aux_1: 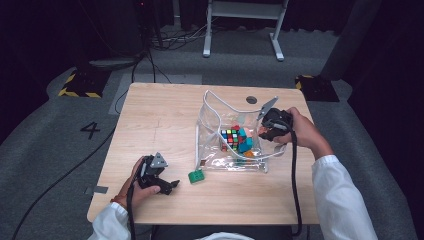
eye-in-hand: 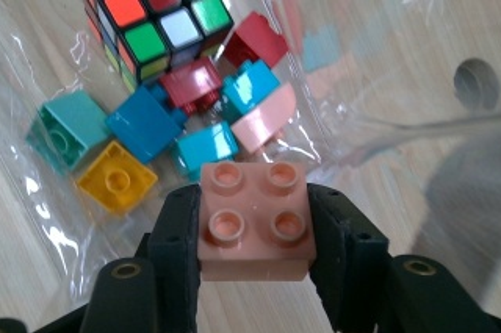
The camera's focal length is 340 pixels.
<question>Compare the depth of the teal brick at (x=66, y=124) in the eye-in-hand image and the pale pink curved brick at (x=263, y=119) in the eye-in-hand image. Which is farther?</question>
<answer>The pale pink curved brick</answer>
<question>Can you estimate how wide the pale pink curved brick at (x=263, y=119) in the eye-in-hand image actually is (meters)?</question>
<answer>0.019 metres</answer>
